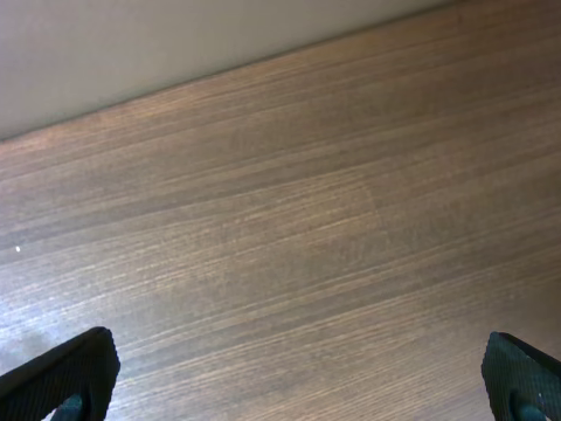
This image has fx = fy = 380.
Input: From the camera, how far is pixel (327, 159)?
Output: 342 mm
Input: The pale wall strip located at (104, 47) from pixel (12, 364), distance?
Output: 259 mm
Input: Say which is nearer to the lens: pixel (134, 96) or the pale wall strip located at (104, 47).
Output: The pale wall strip located at (104, 47)
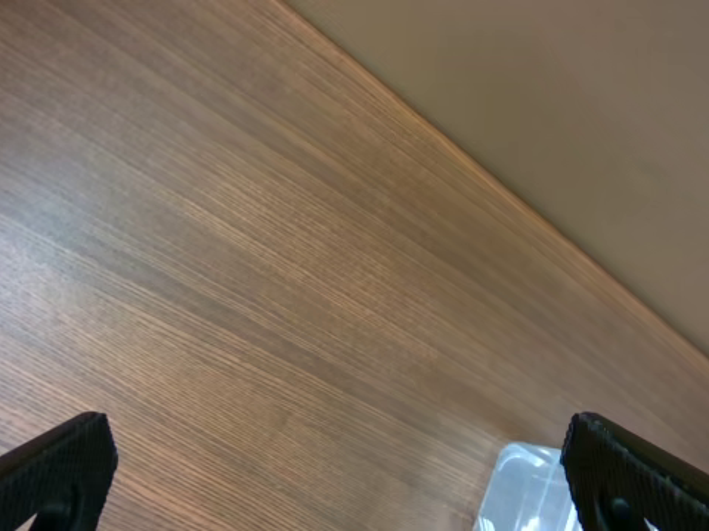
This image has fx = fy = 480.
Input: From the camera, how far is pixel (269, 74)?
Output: 395 mm
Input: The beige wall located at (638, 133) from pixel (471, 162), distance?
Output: 144 mm
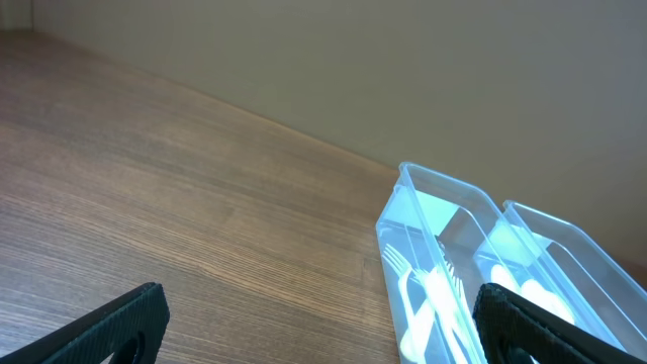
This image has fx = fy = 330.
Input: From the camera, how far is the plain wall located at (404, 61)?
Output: 549 mm
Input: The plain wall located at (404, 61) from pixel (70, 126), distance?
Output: 487 mm
